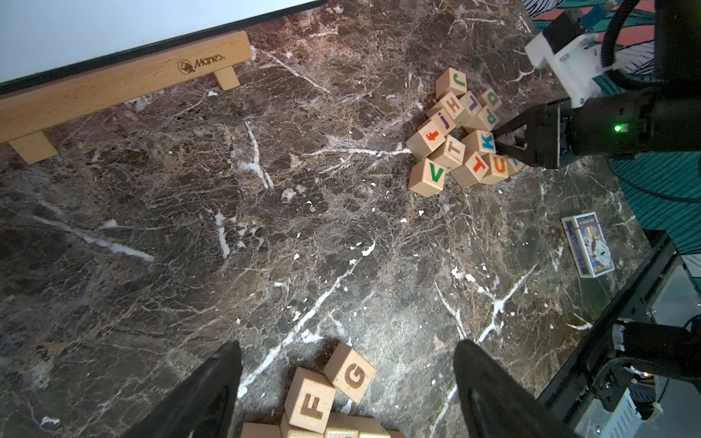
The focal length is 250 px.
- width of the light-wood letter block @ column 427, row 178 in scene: 0.041 m
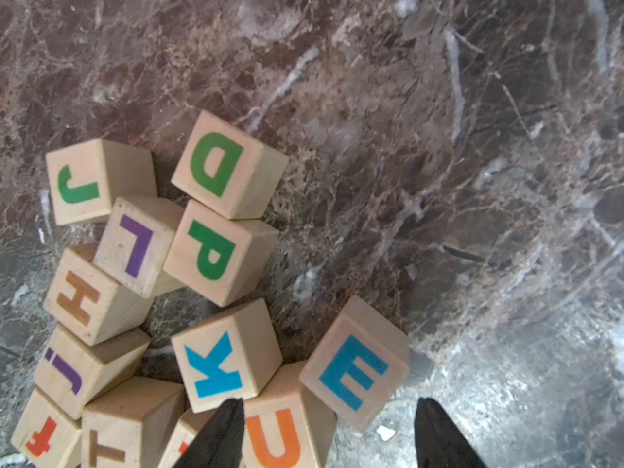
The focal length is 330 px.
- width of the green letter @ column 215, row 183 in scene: 0.018 m
